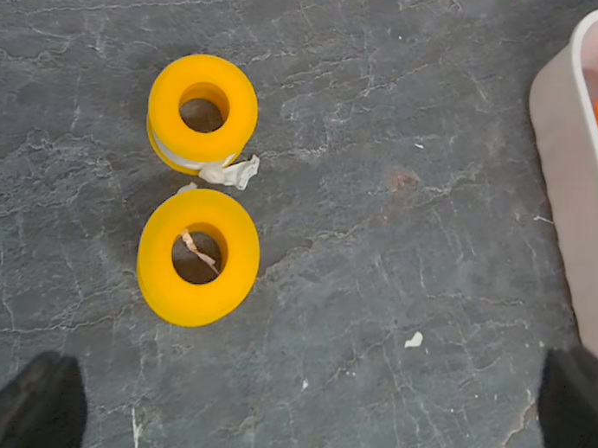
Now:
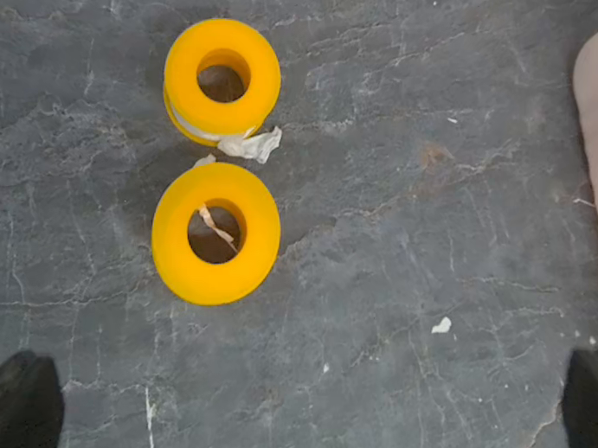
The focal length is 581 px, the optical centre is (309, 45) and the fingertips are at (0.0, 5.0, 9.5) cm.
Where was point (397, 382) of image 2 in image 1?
[373, 396]
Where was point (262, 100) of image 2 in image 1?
[240, 130]
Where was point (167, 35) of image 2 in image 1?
[150, 71]
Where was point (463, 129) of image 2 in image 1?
[429, 153]
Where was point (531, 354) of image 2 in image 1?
[499, 364]
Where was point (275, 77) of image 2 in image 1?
[253, 108]
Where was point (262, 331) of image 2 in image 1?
[243, 350]
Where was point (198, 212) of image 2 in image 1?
[181, 237]
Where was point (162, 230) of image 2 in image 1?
[147, 255]
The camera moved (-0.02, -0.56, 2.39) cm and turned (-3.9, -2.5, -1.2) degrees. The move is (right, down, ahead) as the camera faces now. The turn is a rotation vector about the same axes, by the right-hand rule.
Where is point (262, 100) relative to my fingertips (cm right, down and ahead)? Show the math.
In image 1: (240, 130)
Lens distortion: small, but non-square pixels can throw off triangulation
Depth ~ 29.2 cm
Right of the camera ~ -2.4 cm
Down from the camera ~ 2.6 cm
From the fingertips = (right, down, depth) - fingertips = (-2.4, 2.6, 29.2) - (0.0, 5.0, 9.5) = (-2.4, -2.4, 19.7) cm
Between the fingers? no
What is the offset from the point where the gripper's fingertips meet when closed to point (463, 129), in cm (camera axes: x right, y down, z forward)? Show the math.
In image 1: (429, 153)
Lens distortion: small, but non-square pixels can throw off triangulation
Depth ~ 34.3 cm
Right of the camera ~ 9.1 cm
Down from the camera ~ 4.6 cm
From the fingertips = (right, down, depth) - fingertips = (9.1, 4.6, 34.3) - (0.0, 5.0, 9.5) = (9.1, -0.4, 24.8) cm
Between the fingers? no
